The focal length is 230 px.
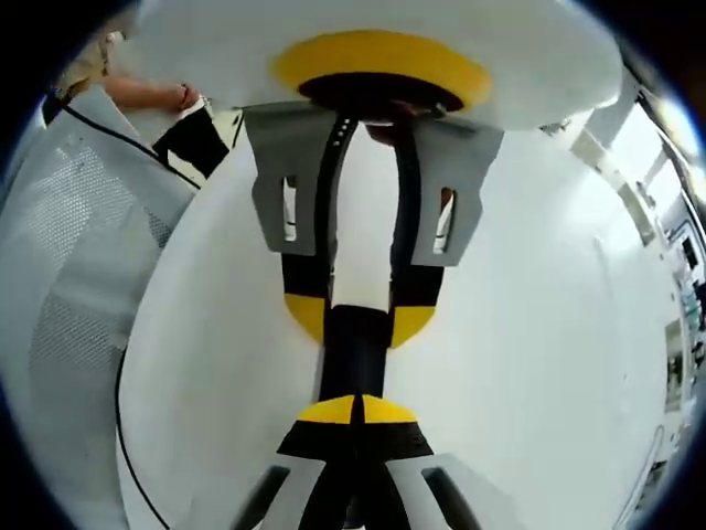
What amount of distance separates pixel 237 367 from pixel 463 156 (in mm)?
171

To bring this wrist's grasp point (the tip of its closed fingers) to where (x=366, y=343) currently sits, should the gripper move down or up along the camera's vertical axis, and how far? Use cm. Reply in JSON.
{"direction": "up", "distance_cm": 1.9}

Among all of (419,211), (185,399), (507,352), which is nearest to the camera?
(419,211)

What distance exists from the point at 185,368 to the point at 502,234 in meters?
0.309

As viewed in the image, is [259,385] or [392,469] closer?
[392,469]

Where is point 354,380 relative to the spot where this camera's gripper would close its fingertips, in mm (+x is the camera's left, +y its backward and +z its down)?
(11, -1, 1)

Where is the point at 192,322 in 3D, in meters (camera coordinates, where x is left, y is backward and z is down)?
(0.125, -0.148, 0.030)

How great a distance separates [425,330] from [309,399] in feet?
0.301

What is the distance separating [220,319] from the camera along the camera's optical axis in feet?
0.496

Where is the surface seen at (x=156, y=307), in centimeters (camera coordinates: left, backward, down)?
(17.2, -14.8, 2.0)

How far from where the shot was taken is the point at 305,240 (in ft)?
0.309

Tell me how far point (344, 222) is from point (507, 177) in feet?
0.825

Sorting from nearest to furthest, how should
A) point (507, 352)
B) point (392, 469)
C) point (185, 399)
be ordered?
point (392, 469) → point (185, 399) → point (507, 352)

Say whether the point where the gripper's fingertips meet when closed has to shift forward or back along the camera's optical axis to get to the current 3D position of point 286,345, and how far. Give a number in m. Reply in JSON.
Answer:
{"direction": "forward", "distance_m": 0.021}

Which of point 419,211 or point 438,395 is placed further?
point 438,395

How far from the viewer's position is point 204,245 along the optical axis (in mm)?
175

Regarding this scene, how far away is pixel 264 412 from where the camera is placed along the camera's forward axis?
0.421 feet

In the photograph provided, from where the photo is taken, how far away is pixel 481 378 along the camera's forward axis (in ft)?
0.475

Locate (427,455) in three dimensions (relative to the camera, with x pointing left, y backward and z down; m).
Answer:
(-0.022, -0.054, 0.052)

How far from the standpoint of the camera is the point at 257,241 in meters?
0.180

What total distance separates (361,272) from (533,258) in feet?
0.616

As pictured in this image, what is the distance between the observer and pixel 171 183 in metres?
0.185

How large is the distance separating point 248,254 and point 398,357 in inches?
5.45

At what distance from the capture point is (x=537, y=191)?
0.250 metres

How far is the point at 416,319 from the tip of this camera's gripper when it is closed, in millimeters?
44

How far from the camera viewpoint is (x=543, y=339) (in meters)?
0.159

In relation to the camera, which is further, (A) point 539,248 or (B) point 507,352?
(A) point 539,248
